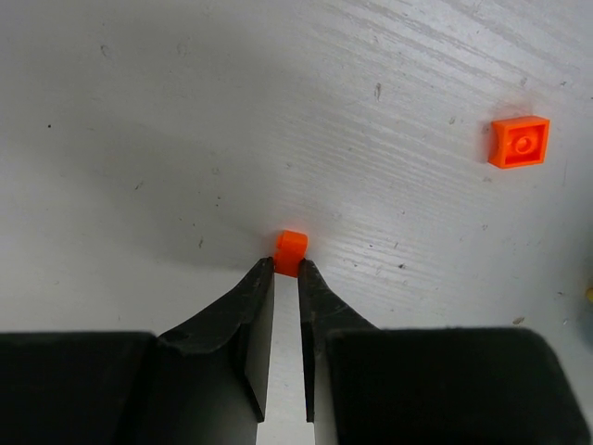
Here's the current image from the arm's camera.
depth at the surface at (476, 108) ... 13 cm
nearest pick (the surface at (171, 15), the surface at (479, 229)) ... The surface at (171, 15)
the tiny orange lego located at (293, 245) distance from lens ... 14 cm
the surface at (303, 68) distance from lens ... 12 cm
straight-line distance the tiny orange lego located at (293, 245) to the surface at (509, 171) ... 9 cm
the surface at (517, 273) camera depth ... 16 cm
